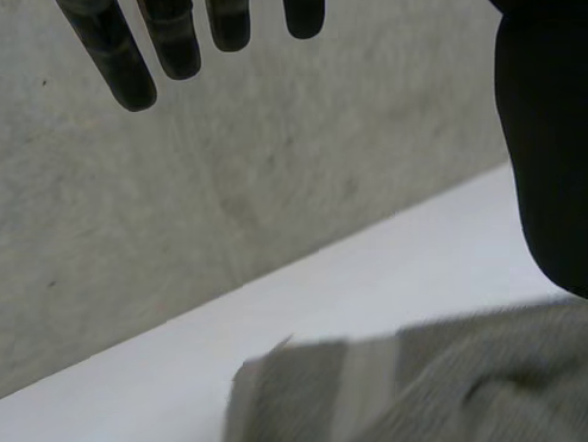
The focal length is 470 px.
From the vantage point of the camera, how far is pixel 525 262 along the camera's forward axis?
0.45 m

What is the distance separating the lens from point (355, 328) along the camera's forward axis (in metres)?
0.43

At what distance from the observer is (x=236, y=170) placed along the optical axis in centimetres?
64.3

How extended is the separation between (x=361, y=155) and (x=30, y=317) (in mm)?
493

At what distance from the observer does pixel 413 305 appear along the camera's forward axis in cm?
44.0

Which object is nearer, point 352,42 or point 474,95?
point 352,42

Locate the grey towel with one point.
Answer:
(474, 425)

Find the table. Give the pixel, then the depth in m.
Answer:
(118, 402), 0.440 m

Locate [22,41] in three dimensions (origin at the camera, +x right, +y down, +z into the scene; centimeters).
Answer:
(-29.8, -19.8, 52.3)

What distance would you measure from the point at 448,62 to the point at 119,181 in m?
0.57

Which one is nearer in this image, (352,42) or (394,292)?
(394,292)

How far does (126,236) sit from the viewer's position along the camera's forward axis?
0.59 meters

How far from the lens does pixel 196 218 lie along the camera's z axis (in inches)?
24.62

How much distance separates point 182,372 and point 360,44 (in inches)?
20.87

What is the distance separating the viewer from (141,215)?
0.59 meters

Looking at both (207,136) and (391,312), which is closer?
(391,312)

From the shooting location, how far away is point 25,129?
532mm

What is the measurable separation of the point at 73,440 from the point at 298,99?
0.49 meters

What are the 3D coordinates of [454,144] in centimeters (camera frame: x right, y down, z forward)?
(28.4, -13.5, 81.2)
